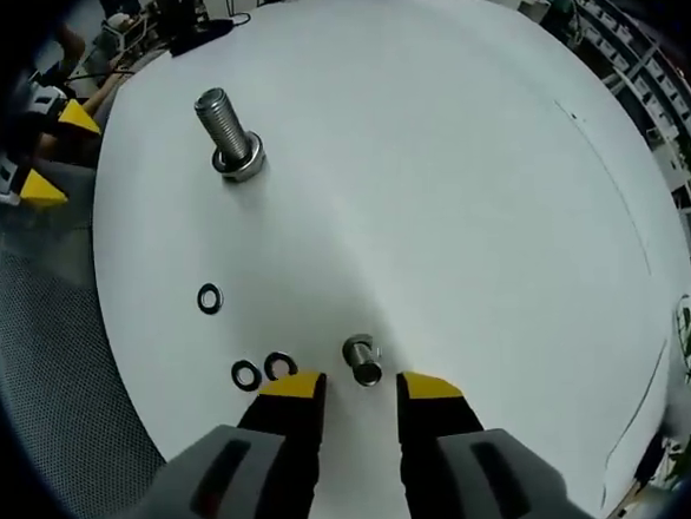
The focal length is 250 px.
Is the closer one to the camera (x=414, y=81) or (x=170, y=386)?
(x=170, y=386)

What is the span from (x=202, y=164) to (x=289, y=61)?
0.15 metres

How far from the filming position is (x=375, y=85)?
18.5 cm

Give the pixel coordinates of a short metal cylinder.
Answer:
(362,360)

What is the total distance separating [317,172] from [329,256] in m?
0.06

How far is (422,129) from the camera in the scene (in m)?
0.17

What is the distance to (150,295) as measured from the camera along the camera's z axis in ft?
0.46

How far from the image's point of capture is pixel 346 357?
0.13 metres

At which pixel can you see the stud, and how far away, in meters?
[225, 124], 0.113 meters

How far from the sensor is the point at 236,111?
17.9 centimetres

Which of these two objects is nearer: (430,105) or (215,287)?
(215,287)

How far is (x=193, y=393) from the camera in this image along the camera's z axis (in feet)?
0.41

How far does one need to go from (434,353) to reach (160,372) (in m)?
0.19

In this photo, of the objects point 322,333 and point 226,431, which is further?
point 322,333

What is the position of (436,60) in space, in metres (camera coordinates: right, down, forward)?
(0.102, -0.227, 0.201)

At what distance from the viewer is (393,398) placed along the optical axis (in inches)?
4.98

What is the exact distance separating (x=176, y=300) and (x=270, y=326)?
73mm

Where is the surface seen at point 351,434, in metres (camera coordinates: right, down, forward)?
(0.004, 0.103, 0.121)

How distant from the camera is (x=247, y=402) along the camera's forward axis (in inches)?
4.92
